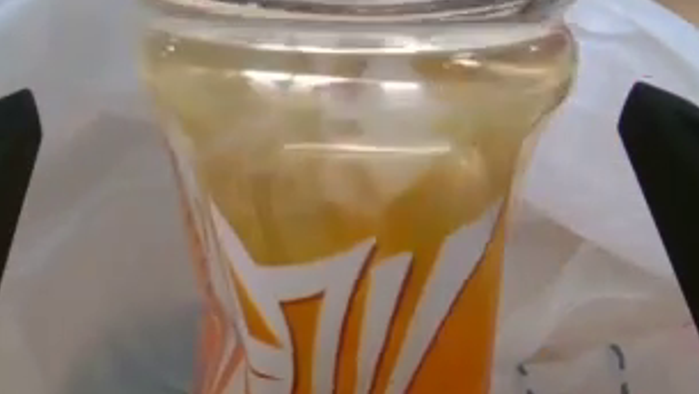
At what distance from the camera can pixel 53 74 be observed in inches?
5.50

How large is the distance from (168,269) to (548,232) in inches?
4.84

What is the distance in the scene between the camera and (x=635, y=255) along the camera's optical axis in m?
0.24

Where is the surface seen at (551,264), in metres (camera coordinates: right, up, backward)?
(0.065, -0.022, -0.258)

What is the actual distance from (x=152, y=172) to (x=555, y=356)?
0.15 meters

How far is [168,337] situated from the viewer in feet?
0.70

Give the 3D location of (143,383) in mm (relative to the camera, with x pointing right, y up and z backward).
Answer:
(-58, -52, -209)

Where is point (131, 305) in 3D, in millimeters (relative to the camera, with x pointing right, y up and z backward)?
(-59, -29, -198)

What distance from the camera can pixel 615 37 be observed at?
225 mm

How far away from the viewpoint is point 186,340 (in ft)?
0.72

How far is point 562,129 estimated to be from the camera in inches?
9.00

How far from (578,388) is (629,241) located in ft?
0.17

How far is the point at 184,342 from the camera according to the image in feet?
0.72

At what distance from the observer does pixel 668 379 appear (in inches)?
9.94

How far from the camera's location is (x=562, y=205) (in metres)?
0.23
